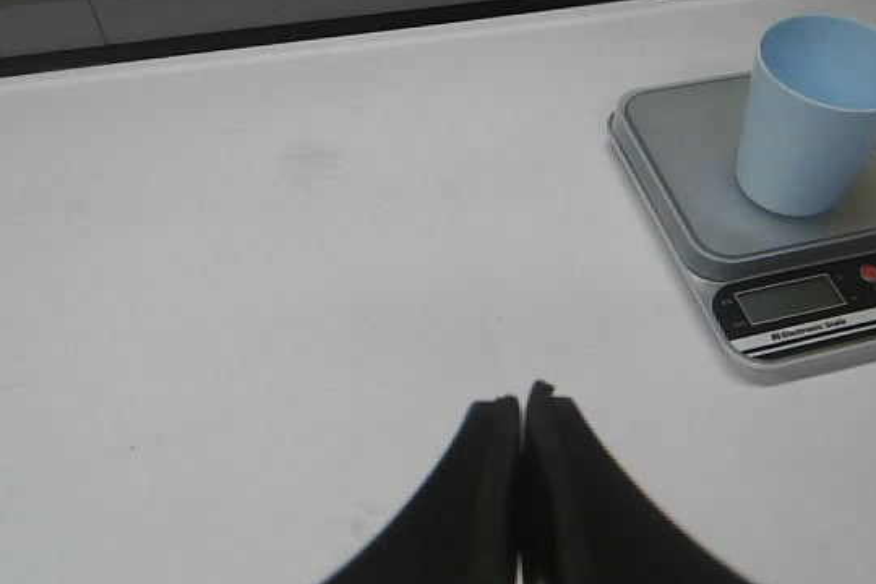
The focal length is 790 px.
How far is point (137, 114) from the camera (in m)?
0.52
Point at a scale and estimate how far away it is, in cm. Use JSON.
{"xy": [795, 291], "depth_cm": 41.9}
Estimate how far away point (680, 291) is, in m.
0.44
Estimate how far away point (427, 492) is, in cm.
9.3
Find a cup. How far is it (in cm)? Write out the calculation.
Location: (831, 80)
Edges: (752, 73), (872, 153)
Size in the image = √((872 - 752)² + (153 - 73)²) = 144 px
Physical size ≈ 7.0 cm
Depth = focal length · physical size / size in the image = 790 · 7.0 / 144 = 38.4 cm
